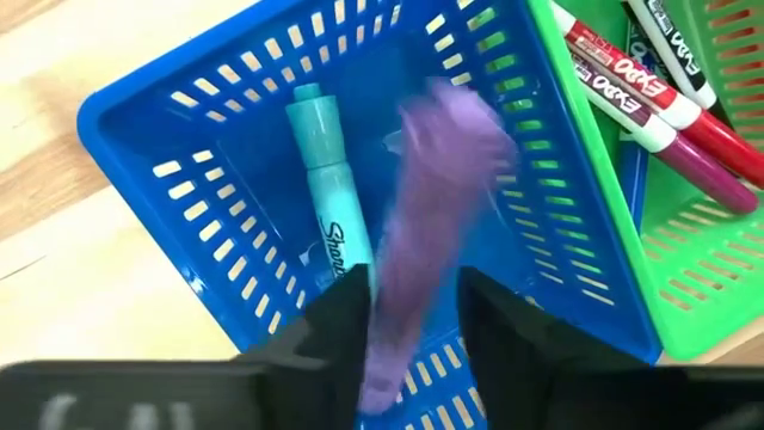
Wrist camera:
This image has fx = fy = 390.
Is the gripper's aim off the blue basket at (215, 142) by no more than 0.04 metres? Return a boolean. false
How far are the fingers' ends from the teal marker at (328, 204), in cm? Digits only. 4.9
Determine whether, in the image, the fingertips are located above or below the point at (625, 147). below
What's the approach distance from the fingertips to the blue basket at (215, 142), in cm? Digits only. 4.3
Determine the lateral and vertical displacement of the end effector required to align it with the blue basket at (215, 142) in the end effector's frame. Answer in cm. left 7.1, then up 3.4
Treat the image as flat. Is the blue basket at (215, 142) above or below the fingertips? above
